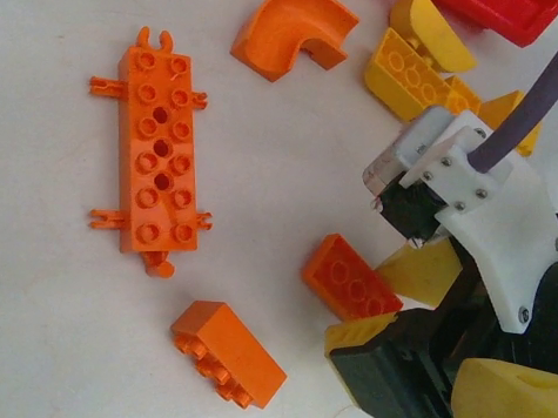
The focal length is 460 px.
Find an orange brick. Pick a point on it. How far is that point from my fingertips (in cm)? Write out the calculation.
Where the fingertips would meet: pixel (222, 384), depth: about 9.4 cm
Orange brick: pixel (228, 352), depth: about 20.0 cm
Ahead = object depth - fingertip depth = 20.0 - 9.4 = 10.6 cm
Right of the fingertips: about 0.5 cm
Down from the fingertips: about 2.6 cm
Straight-line distance = sqrt(ahead^2 + right^2 + down^2) = sqrt(10.6^2 + 0.5^2 + 2.6^2) = 10.9 cm
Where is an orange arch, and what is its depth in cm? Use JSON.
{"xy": [295, 31], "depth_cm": 26.9}
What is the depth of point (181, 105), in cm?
21.6
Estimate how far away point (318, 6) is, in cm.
27.6
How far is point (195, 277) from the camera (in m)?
0.232
